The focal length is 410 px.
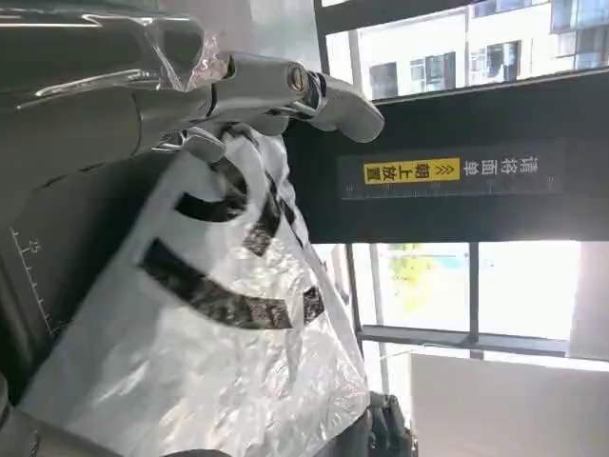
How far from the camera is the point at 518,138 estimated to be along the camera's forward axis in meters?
0.365

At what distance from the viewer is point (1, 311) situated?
0.200 m

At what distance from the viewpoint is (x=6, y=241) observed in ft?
0.643

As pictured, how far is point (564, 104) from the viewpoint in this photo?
0.349 m

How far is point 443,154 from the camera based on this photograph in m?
0.391

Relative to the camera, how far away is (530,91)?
0.356 meters
